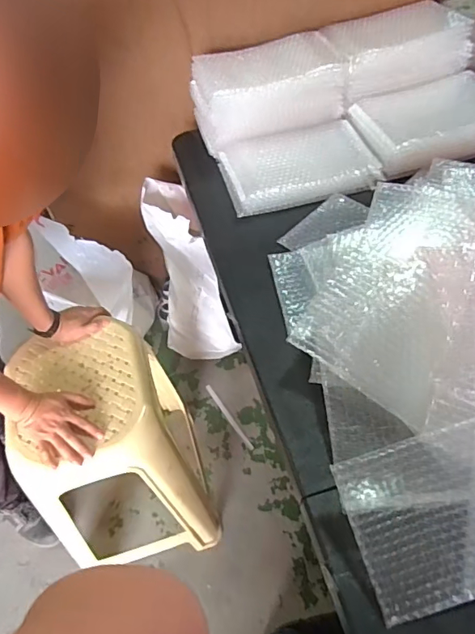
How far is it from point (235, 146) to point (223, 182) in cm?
7.9

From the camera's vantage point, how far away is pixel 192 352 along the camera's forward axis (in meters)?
1.650

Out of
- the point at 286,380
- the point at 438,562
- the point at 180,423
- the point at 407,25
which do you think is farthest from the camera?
the point at 180,423

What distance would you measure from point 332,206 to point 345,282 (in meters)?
0.312

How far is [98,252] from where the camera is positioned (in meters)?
1.331

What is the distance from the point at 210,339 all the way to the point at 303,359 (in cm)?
83.5

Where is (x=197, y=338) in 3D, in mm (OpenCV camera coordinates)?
(-130, 69, 1607)

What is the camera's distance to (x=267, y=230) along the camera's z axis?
3.216ft

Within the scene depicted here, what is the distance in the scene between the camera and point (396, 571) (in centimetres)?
56.4

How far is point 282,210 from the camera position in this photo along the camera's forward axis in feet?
3.294

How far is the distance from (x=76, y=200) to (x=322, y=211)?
82.5cm

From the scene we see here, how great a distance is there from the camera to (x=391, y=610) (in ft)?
1.818

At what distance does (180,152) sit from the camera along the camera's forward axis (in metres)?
1.152

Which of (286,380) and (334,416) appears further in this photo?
(286,380)

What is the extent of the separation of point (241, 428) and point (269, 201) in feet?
2.616

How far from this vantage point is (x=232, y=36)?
112.0 centimetres

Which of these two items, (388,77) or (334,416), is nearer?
(334,416)

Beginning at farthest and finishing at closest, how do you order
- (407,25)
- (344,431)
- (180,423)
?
(180,423), (407,25), (344,431)

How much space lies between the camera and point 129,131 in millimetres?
1312

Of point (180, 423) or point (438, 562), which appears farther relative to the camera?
point (180, 423)

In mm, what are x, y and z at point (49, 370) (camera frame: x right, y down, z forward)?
(-372, 106, 969)

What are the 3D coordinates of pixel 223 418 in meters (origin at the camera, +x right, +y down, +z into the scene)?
(-0.043, 0.319, 1.541)

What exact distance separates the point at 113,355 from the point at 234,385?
0.670 metres
